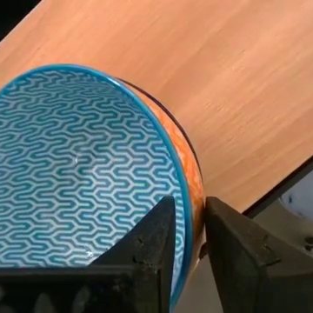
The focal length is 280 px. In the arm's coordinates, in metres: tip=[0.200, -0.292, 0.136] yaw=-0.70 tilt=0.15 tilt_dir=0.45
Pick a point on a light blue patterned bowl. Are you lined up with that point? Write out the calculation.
Light blue patterned bowl: at (66, 165)
Going straight down, the gripper lands at: (190, 208)
Gap right in the image: about -0.060 m
Gap up in the image: about 0.007 m
Image right, in the arm's axes = (cos(yaw), sin(yaw)) = (cos(-0.70), sin(-0.70)) = (0.765, -0.644)
Image up, in the arm's axes = (-sin(yaw), cos(yaw)) = (0.644, 0.765)
Move = gap right * image right + gap up * image up = -0.060 * (0.765, -0.644) + 0.007 * (0.644, 0.765) = (-0.041, 0.044) m
Target = tip + move = (0.200, -0.292) + (-0.041, 0.044) = (0.159, -0.248) m
Length of the move = sqrt((-0.041)^2 + 0.044^2) = 0.060 m
Lined up (within 0.02 m)? 0.060 >= 0.02, so no
